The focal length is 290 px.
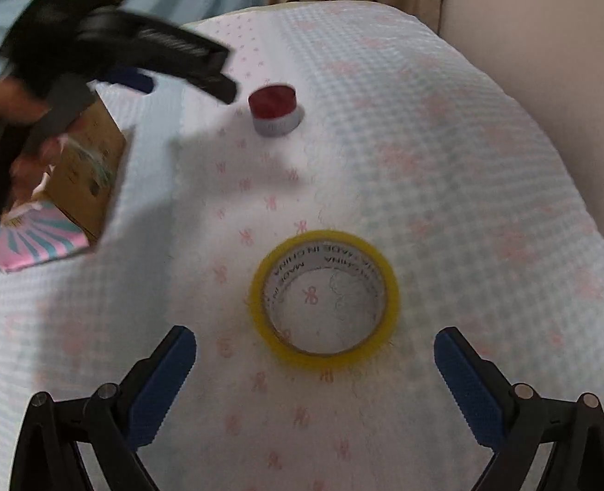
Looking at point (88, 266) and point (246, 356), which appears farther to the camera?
point (88, 266)

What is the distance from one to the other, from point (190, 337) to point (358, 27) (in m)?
0.577

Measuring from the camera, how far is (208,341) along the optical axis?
19.8cm

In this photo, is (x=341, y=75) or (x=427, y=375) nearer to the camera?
(x=427, y=375)

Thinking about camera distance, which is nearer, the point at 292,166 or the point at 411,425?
the point at 411,425

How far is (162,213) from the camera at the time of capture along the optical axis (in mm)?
255

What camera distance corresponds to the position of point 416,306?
0.195m

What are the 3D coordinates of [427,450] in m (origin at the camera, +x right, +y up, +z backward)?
(0.086, -0.144, -0.145)

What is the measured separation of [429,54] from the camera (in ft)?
1.218

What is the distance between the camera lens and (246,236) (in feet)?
0.773

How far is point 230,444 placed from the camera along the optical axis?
159 mm

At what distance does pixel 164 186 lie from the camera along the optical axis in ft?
0.887

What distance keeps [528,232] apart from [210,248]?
0.303 meters

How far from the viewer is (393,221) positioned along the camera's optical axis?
231mm

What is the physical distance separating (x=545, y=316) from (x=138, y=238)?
38.8 centimetres

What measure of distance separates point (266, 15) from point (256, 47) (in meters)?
0.193

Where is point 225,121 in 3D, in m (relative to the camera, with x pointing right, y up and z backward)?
(-0.093, 0.147, -0.307)
